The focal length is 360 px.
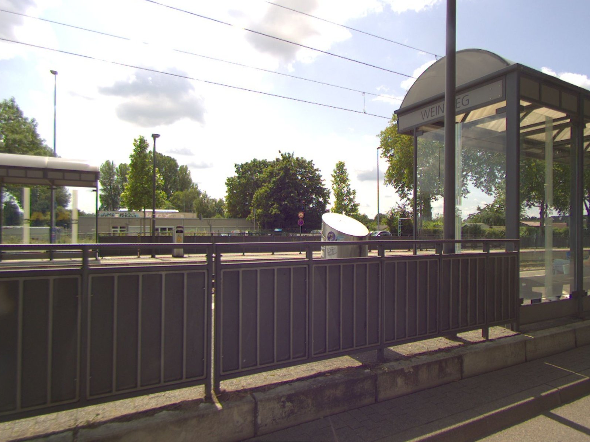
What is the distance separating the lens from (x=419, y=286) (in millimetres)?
3235

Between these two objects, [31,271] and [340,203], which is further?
[340,203]

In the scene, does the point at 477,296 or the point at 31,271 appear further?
the point at 31,271

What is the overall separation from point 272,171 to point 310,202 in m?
8.54

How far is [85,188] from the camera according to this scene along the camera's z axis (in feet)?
42.8

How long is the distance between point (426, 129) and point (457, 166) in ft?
5.01

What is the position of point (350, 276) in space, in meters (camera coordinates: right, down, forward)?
(0.44, 0.42, 2.87)

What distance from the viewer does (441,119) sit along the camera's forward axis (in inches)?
144

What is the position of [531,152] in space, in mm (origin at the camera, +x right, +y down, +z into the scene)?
(4776, -1331, 7377)

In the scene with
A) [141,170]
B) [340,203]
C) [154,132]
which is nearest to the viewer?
[154,132]

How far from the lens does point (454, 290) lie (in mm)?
3473

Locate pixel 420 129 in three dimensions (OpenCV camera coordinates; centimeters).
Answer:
(204, -142, 591)

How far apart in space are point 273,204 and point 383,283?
2278 inches

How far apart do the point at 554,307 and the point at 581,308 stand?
0.77m

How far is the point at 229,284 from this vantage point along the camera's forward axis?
9476 millimetres

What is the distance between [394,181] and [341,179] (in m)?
10.00

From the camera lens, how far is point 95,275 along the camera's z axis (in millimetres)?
10261

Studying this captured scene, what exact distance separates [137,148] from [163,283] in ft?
78.8

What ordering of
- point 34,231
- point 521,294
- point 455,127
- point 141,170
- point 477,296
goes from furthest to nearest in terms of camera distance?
point 34,231 → point 141,170 → point 455,127 → point 521,294 → point 477,296

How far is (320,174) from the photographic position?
67179 mm

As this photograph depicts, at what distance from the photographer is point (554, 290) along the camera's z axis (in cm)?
563

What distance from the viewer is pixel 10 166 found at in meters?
10.5
